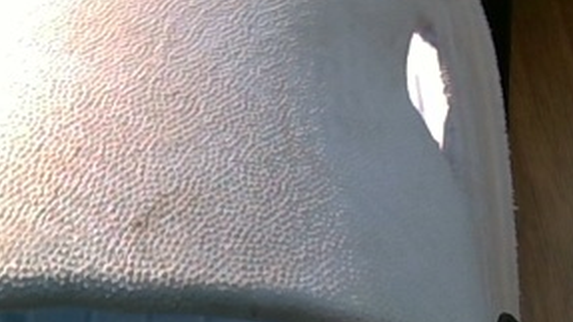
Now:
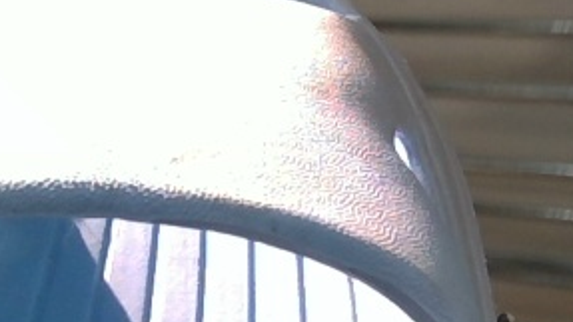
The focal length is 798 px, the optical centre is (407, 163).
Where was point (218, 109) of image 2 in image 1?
moved
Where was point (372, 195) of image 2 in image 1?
moved
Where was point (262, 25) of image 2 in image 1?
moved
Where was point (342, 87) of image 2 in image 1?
moved
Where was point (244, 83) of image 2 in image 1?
moved
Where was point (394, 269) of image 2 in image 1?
moved
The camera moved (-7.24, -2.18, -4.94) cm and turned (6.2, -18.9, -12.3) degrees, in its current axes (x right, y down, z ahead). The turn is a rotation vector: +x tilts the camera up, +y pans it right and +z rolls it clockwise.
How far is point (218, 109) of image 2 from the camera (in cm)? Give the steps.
Match in image 1: it moved, so can't triangulate
Depth ~ 8.2 cm
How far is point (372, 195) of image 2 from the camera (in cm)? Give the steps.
Match in image 1: it moved, so can't triangulate
Depth ~ 8.1 cm
